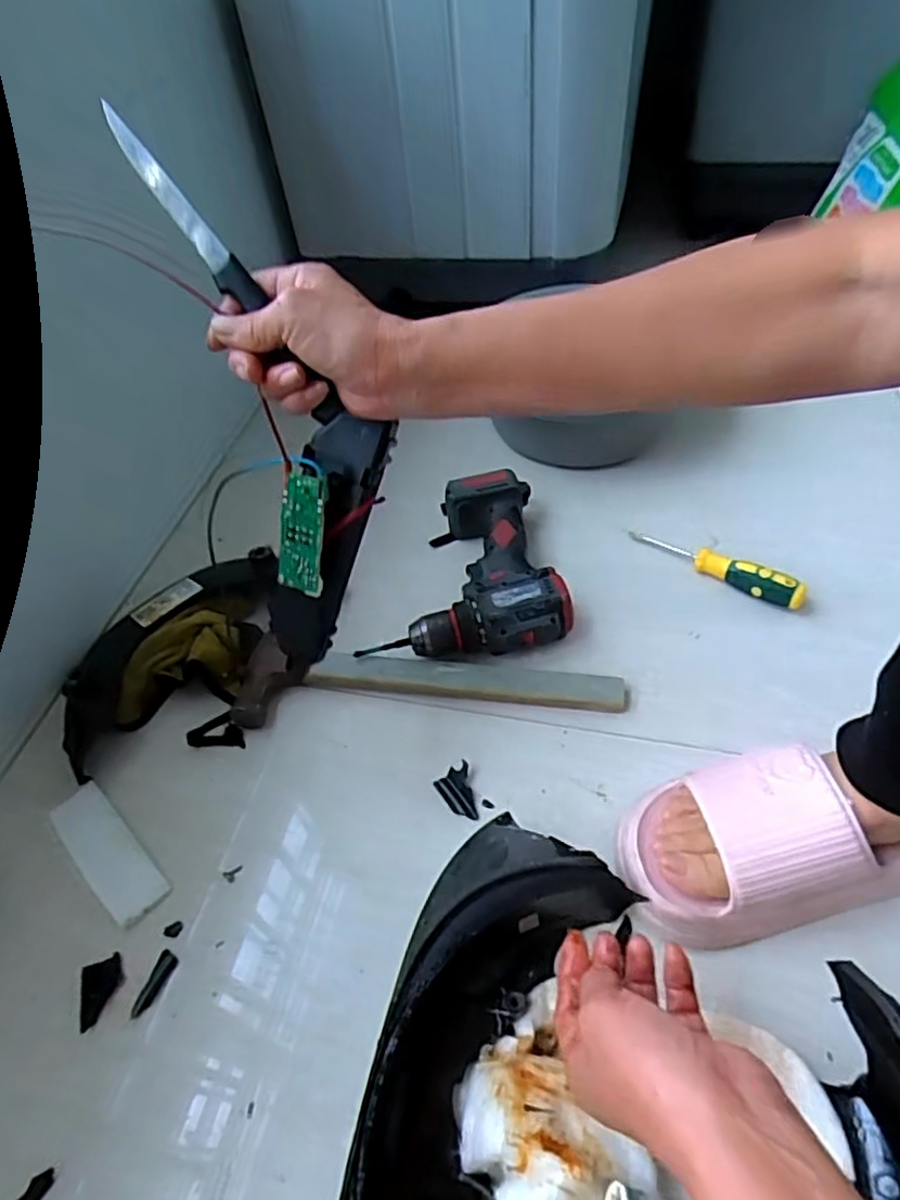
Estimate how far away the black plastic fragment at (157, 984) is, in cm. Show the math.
Edge pixels: (171, 951), (134, 1019)
Real span parallel to the image plane ~ 5.3 cm
Span in the image = sqrt((171 - 134)**2 + (1019 - 951)**2) = 77 px
Focal length ~ 680 px
Distance from the camera = focal length * real span / span in the image = 680 * 5.3 / 77 = 46.8 cm
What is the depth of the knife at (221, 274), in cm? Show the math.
Edge pixels: (101, 106), (336, 416)
Real span parallel to the image plane ~ 21.6 cm
Span in the image = sqrt((336 - 101)**2 + (416 - 106)**2) = 389 px
Distance from the camera = focal length * real span / span in the image = 680 * 21.6 / 389 = 37.8 cm
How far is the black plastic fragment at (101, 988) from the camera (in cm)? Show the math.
Edge pixels: (117, 952), (82, 1034)
Real span parallel to the image plane ~ 6.0 cm
Span in the image = sqrt((117 - 82)**2 + (1034 - 952)**2) = 89 px
Distance from the camera = focal length * real span / span in the image = 680 * 6.0 / 89 = 45.8 cm
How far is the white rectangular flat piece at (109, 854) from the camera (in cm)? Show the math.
Edge pixels: (67, 799), (148, 912)
Real span parallel to the image plane ~ 10.7 cm
Span in the image = sqrt((148 - 67)**2 + (912 - 799)**2) = 139 px
Distance from the camera = focal length * real span / span in the image = 680 * 10.7 / 139 = 52.3 cm
